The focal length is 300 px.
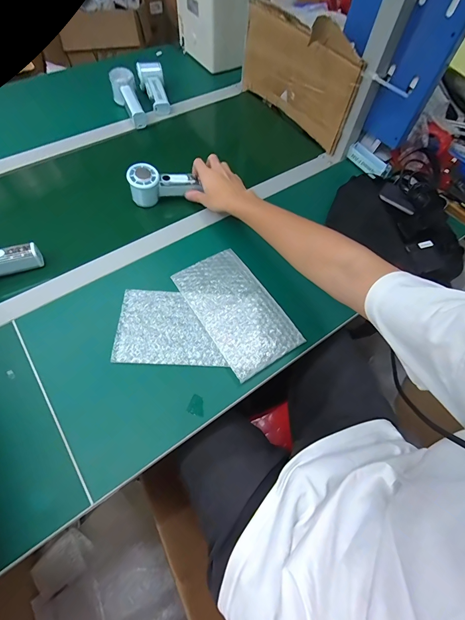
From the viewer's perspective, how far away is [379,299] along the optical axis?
30.7 cm

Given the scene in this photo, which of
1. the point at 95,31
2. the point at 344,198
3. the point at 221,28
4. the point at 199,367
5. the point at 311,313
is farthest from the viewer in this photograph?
the point at 95,31

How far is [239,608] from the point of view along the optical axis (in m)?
0.380

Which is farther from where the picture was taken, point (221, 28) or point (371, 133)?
point (221, 28)

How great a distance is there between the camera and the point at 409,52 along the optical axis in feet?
1.689

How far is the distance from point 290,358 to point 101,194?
23.75 inches

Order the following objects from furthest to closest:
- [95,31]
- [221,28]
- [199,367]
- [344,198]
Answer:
[95,31] > [221,28] > [344,198] > [199,367]

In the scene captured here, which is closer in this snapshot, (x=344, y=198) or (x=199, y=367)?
(x=199, y=367)

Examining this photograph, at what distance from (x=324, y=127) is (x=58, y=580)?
52.31 inches

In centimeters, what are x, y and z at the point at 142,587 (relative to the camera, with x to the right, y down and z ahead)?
(-24.1, 74.5, 81.8)

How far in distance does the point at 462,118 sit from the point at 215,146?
2.126ft

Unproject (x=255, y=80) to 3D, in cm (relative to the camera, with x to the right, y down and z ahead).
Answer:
(5.7, -58.7, 77.7)

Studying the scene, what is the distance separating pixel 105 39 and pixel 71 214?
1718 mm

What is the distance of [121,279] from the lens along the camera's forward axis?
1.843 feet

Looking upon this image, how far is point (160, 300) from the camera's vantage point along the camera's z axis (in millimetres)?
494

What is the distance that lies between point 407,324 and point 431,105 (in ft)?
1.792

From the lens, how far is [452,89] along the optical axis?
0.634 meters

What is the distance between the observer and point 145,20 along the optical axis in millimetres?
2015

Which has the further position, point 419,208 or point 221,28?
point 221,28

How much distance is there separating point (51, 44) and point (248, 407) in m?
2.235

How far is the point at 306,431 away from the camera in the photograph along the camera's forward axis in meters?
0.527

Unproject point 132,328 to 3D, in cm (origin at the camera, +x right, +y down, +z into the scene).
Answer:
(-15.4, 2.9, 46.7)

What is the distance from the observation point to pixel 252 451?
465mm
